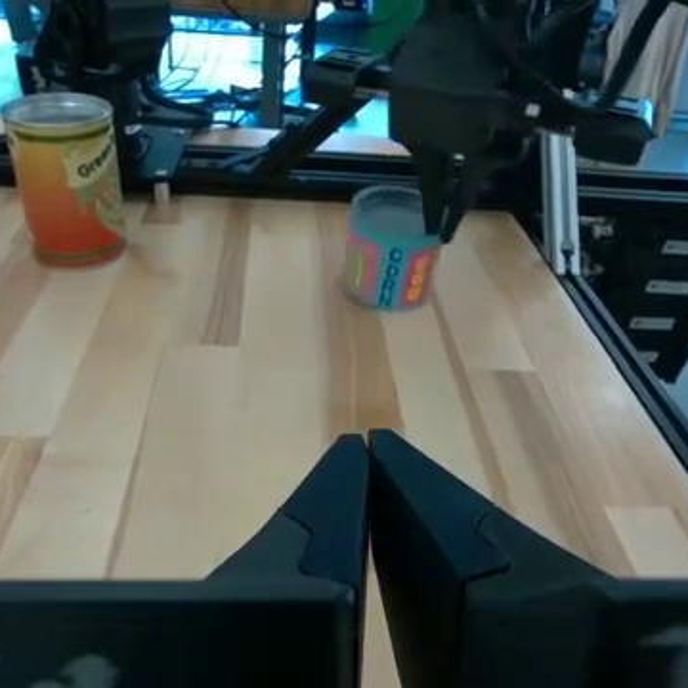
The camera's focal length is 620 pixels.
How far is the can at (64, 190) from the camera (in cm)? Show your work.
Actual size ≈ 11.2 cm
Endpoints: (54, 92), (73, 265)
Size in the image = sqrt((73 - 54)^2 + (265 - 92)^2) = 174 px
Distance = focal length * actual size / size in the image = 620 * 11.2 / 174 = 39.9 cm
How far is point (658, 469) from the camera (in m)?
0.31
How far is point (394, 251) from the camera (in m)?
0.39
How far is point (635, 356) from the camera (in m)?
0.39
